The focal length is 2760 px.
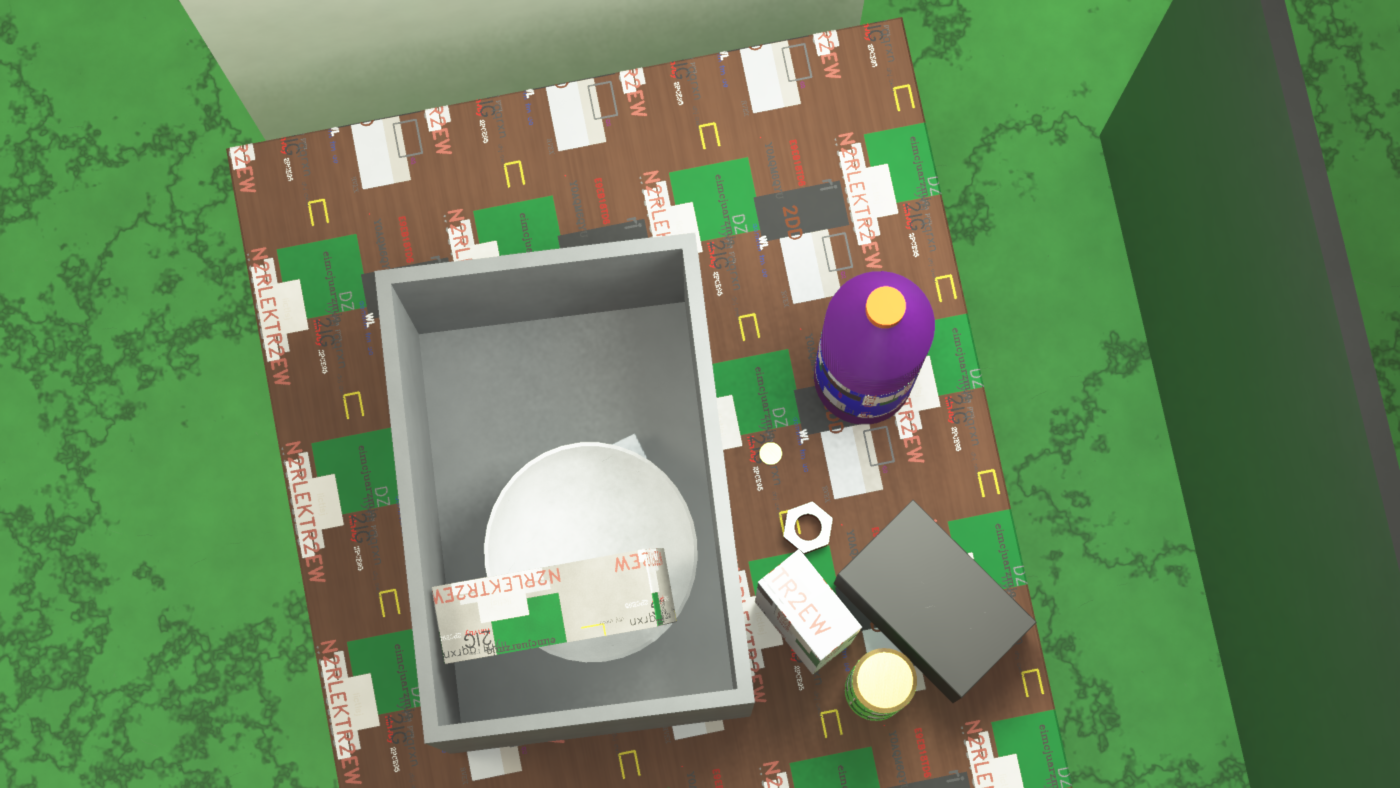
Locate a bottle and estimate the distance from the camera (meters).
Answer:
(872, 346), 2.157 meters

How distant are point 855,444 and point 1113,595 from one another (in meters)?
0.735

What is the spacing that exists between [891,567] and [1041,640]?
0.773m

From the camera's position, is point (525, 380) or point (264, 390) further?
point (264, 390)

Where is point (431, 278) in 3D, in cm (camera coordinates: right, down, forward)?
(-21.6, -9.3, 221.5)

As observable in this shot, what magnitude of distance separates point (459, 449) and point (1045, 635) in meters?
0.893

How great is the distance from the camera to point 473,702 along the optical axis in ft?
7.792

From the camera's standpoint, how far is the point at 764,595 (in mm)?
2254

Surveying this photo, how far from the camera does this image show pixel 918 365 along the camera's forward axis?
7.211ft

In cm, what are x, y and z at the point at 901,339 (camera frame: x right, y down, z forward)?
(15.8, -4.3, 215.4)

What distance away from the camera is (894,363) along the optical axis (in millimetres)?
2174

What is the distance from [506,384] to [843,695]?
400 mm

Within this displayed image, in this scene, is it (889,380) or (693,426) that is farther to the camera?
(693,426)

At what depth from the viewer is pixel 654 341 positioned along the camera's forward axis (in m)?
2.427

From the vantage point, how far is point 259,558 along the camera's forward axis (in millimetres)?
3060

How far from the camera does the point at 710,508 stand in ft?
7.882

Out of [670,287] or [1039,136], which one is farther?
[1039,136]

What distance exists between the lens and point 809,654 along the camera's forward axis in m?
2.266

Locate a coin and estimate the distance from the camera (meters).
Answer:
(770, 453), 2.411 meters
